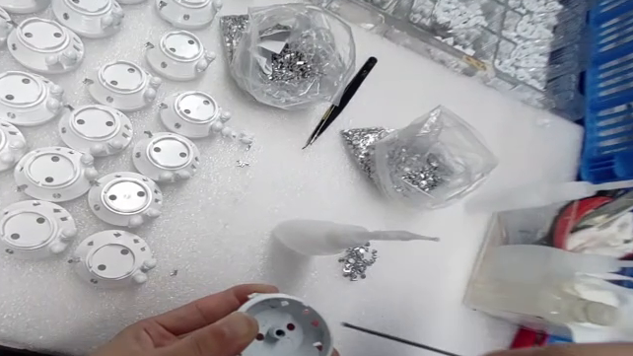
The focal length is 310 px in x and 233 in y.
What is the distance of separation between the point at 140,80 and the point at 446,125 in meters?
0.207

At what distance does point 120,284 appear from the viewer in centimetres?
14.3

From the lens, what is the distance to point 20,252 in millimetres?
118

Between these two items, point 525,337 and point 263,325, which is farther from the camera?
point 525,337

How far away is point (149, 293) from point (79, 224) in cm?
6.9

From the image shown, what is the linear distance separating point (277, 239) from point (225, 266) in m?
0.044

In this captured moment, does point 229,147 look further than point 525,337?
No

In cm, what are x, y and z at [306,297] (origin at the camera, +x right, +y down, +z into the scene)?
(-0.5, 10.5, 21.3)

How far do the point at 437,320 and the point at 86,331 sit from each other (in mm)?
251

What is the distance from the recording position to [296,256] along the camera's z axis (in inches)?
8.65

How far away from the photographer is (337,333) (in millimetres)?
220

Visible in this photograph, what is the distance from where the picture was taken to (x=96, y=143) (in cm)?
15.3

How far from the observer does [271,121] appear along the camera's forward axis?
0.245 meters

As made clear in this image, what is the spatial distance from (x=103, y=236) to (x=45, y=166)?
6.1 cm

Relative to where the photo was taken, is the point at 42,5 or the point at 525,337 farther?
the point at 525,337

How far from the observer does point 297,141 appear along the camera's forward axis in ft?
0.826

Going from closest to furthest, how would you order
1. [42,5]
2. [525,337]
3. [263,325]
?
[263,325]
[42,5]
[525,337]

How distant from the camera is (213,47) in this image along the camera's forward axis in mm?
237

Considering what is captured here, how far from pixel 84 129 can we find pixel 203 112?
0.075 meters

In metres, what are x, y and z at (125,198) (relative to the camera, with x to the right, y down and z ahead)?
(-0.101, 0.013, 0.152)

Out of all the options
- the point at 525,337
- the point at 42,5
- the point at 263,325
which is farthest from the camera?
the point at 525,337

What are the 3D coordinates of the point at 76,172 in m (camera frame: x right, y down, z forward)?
(-0.126, -0.007, 0.142)

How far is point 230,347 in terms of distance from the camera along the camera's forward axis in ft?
0.375
